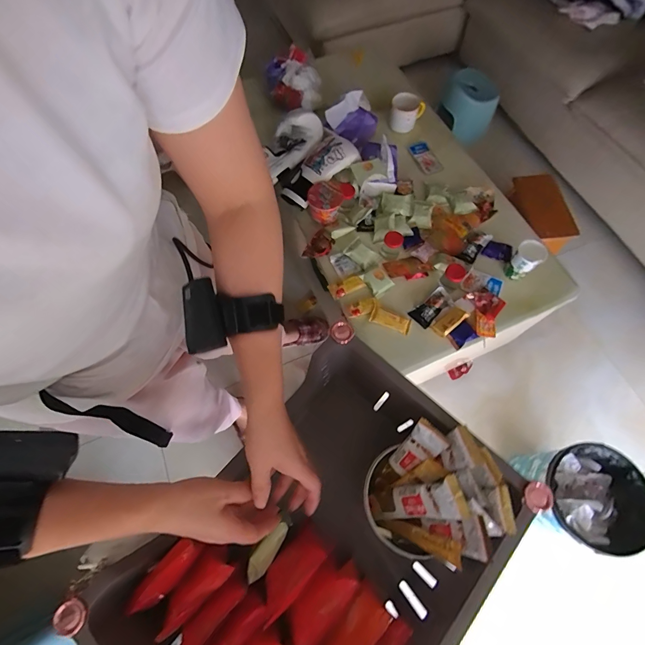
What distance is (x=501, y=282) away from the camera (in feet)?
3.02

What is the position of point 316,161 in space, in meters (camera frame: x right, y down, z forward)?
(-0.016, -0.454, 0.989)

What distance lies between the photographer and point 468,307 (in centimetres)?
89.1

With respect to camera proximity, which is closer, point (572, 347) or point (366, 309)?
point (366, 309)

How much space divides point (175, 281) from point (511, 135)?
6.431ft

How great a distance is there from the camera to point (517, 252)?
86.1 centimetres

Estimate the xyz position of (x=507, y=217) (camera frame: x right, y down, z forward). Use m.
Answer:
(0.555, -0.315, 1.051)

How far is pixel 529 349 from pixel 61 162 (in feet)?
4.63

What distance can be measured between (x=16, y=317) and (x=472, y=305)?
88.3cm

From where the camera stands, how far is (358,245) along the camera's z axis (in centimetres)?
95.3

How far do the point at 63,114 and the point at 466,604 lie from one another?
0.50 m

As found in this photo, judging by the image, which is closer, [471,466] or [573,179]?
[471,466]

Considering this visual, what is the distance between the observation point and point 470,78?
1.55 metres

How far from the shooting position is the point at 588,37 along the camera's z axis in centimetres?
140.1

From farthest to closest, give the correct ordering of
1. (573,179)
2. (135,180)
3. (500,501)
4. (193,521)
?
(573,179), (500,501), (193,521), (135,180)

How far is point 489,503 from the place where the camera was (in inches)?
14.27

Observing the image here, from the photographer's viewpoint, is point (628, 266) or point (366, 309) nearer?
point (366, 309)

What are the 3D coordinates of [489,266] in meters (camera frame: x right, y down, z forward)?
(0.456, -0.152, 0.957)

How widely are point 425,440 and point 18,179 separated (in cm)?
41.5

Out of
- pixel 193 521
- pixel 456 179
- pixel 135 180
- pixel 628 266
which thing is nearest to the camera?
pixel 135 180

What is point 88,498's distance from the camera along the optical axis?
0.971ft

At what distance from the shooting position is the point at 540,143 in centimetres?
164.1

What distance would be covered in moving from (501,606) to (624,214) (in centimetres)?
156.2
